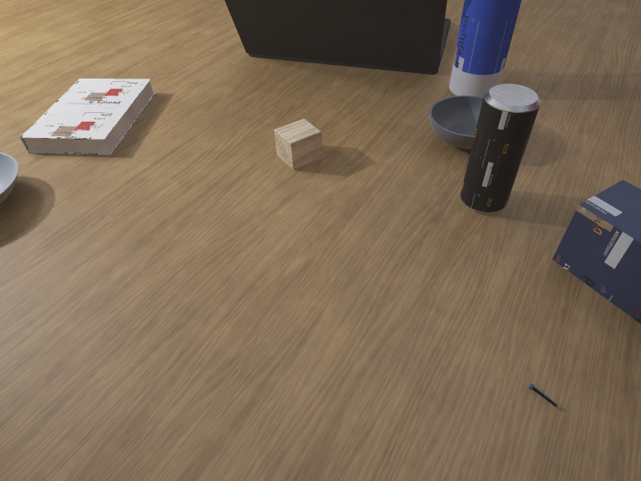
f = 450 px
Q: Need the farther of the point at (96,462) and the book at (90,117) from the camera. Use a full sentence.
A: Comparing the book at (90,117) and the point at (96,462), the more distant object is the book at (90,117).
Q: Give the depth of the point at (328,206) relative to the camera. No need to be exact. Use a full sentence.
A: The depth of the point at (328,206) is 21 inches.
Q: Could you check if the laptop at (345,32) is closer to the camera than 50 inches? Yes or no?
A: yes
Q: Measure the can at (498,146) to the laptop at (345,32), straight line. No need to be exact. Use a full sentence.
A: From the can at (498,146) to the laptop at (345,32) it is 15 inches.
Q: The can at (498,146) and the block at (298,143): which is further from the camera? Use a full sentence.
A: Out of the can at (498,146) and the block at (298,143), the one further from the camera is the block.
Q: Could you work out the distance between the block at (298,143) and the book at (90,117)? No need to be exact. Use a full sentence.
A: The distance of the block at (298,143) from the book at (90,117) is about 13 inches.
